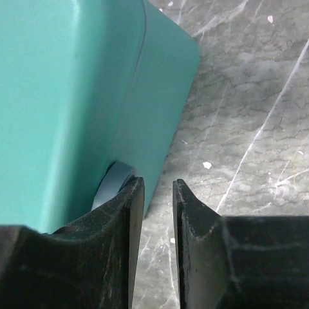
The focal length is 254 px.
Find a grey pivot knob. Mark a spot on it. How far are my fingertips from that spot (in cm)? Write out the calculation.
Where the fingertips would meet: at (162, 181), depth ≈ 14.9 cm
Grey pivot knob: at (114, 177), depth ≈ 12.7 cm
Ahead = object depth − fingertip depth = 12.7 − 14.9 = -2.2 cm
Right of the fingertips ≈ -2.3 cm
Down from the fingertips ≈ -0.4 cm
Straight-line distance = √(ahead² + right² + down²) = √((-2.2)² + (-2.3)² + (-0.4)²) = 3.2 cm
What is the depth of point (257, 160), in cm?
22.3
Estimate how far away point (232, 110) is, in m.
0.221
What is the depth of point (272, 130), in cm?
21.3
